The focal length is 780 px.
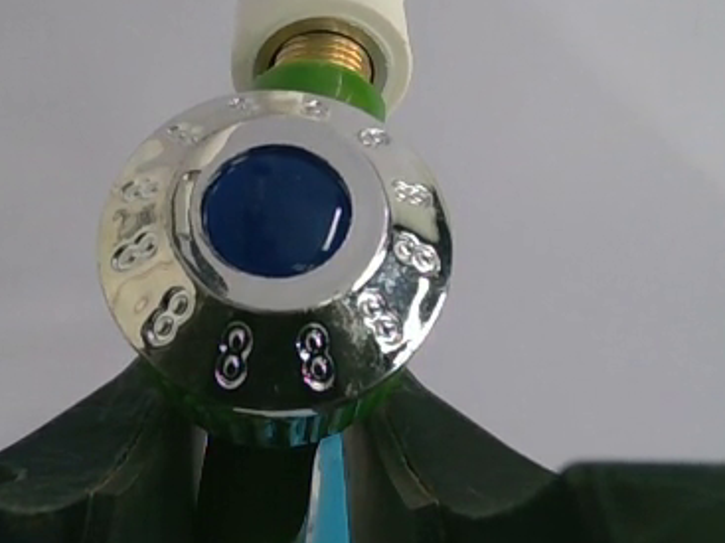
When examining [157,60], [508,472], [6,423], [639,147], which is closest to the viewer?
[508,472]

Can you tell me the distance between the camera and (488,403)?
65.1 centimetres

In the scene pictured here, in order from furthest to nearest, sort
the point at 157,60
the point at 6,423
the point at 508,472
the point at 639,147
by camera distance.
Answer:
the point at 6,423, the point at 639,147, the point at 157,60, the point at 508,472

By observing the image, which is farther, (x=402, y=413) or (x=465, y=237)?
(x=465, y=237)

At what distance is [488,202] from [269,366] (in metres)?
0.49

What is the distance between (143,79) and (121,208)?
449 millimetres

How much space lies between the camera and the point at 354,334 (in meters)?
0.09

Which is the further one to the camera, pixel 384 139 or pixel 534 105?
pixel 534 105

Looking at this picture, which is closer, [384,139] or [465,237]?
[384,139]

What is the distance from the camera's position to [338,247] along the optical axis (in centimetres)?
8.6

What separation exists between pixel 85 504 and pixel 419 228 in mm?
50

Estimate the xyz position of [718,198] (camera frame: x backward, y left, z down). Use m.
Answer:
(-0.573, -0.252, -0.053)

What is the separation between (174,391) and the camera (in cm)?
8.7

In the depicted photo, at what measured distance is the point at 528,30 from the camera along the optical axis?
506 millimetres

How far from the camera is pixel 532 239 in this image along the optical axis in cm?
58.1

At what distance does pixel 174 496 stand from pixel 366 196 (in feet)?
0.15

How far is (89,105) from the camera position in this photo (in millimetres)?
512

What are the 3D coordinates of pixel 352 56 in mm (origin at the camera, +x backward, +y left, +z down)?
(-155, 2, -44)

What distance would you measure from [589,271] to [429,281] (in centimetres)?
53.1

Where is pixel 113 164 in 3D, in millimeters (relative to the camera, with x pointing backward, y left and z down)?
(-536, 178, -76)

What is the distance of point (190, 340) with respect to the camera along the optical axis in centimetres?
8.4

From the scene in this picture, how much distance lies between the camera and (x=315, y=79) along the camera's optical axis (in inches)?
5.57

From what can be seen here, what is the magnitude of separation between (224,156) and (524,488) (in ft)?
0.19
